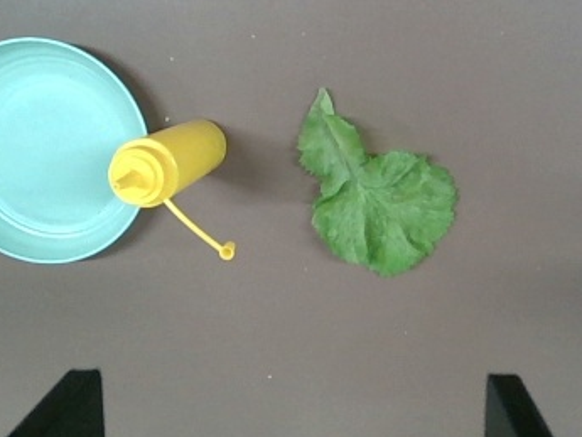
**Question:** Distance, please: fingertips to the leaf at (385, 206). Round it.
**Answer:** Close to 40 centimetres.

**Question:** Which way is the yellow bottle from the gripper, left or right?
**Answer:** For the yellow bottle, it's left.

**Question:** What's the forward offset of the yellow bottle from the fingertips along the tool axis? Round it.
**Answer:** About 27 centimetres along the axis.

**Question:** Looking at the wrist feed, should the fingers be moved up or down to point at the yellow bottle?
**Answer:** Up, as the camera sees it.

